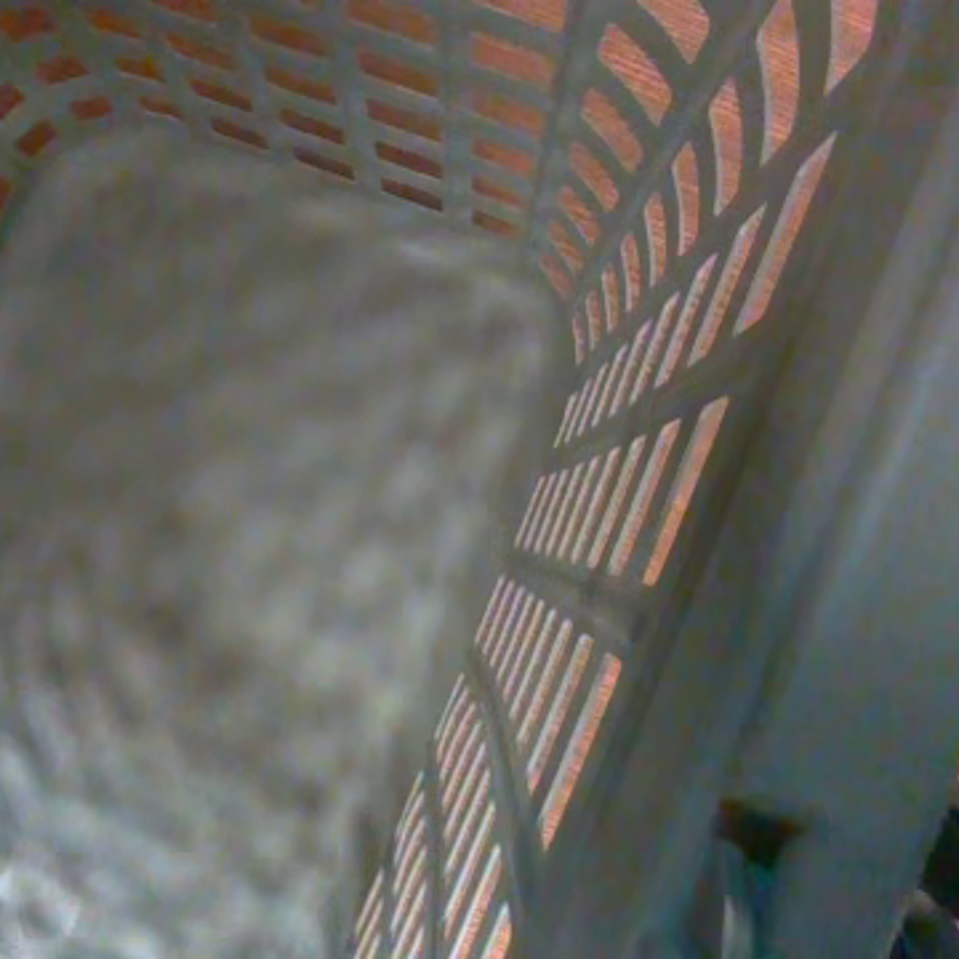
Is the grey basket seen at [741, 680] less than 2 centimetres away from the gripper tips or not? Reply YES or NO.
NO
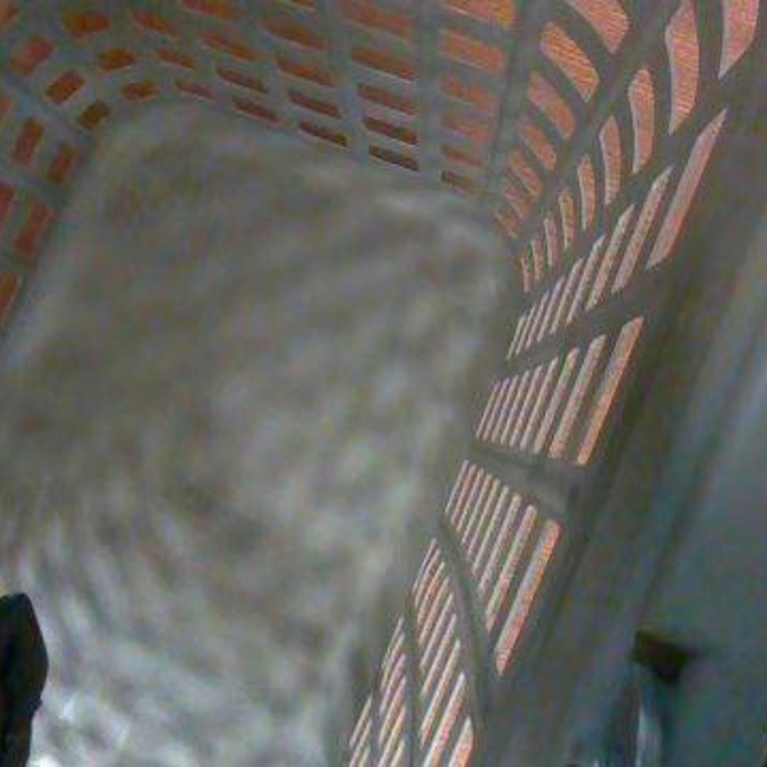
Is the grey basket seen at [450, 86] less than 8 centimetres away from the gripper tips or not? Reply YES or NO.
NO
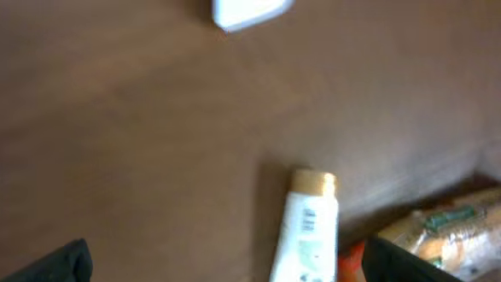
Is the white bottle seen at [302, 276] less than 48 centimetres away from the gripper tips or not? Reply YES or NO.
YES
